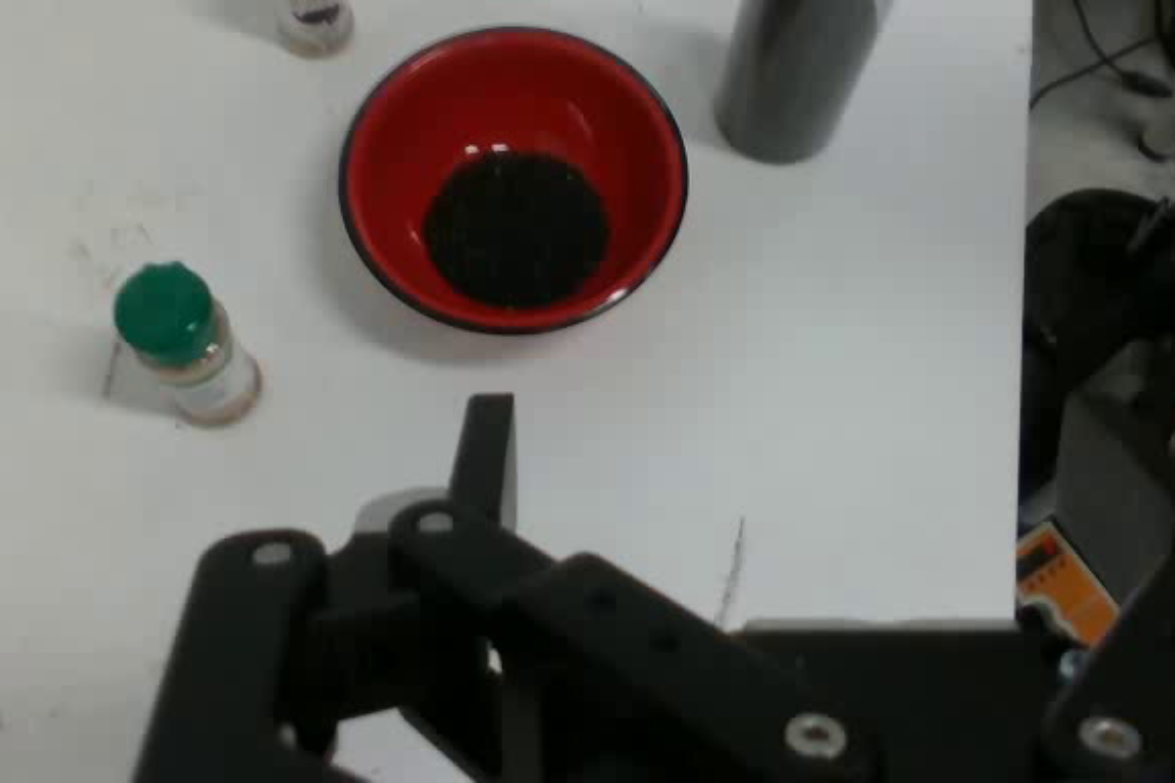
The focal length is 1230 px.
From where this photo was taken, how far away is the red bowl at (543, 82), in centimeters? It's roughly 59.1 cm from the lens.
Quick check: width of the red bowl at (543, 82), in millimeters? That'd be about 154 mm.
